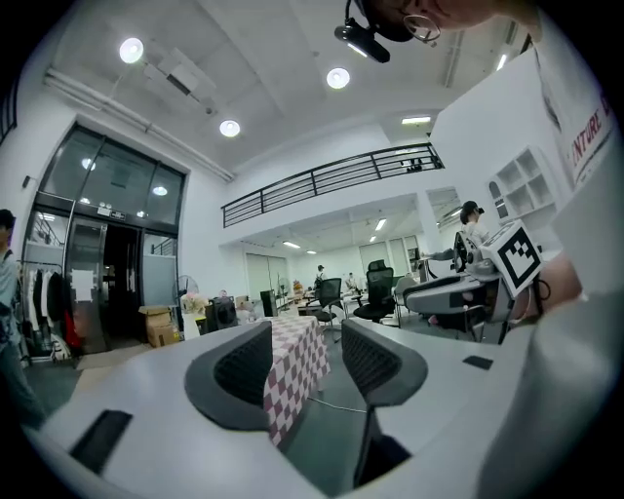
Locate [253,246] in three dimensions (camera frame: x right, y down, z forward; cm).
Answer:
(-216.9, -15.8, 568.5)

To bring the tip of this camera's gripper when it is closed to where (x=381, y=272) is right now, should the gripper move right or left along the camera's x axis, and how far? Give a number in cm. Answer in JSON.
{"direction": "right", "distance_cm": 116.8}

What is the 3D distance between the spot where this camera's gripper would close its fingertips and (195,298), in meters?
0.868

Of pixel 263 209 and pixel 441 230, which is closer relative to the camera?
pixel 263 209

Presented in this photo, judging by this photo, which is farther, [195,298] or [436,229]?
[436,229]

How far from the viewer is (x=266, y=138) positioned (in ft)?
12.438

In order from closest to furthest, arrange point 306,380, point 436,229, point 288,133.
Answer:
point 306,380 < point 436,229 < point 288,133

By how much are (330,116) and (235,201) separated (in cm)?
370.7

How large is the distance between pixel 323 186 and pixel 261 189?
1.759 m

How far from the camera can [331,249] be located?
22.925 feet

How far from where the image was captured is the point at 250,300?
4.780 meters

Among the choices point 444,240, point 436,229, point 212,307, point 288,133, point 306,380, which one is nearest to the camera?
point 306,380

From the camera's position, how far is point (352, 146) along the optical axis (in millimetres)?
3243

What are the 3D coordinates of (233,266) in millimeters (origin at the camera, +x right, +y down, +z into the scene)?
(-2423, 540, 4462)

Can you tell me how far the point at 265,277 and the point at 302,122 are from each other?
583.0 cm

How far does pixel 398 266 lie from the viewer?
602.1 centimetres

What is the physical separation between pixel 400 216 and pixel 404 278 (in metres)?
3.010

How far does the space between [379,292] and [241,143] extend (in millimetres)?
5611

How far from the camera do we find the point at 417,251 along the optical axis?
19.149ft

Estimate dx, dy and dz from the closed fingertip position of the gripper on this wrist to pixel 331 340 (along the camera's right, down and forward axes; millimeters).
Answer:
(377, 1406, 2012)

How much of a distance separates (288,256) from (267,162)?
4887 mm

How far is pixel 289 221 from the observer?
332.5 centimetres

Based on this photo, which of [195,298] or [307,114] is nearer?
[195,298]

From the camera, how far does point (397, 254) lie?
6.085 m

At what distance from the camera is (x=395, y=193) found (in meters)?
2.622

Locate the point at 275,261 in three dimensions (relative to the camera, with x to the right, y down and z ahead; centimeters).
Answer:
(-159.4, 57.3, 705.5)

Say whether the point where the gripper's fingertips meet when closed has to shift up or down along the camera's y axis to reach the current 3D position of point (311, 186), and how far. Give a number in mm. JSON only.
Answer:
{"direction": "up", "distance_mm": 1613}
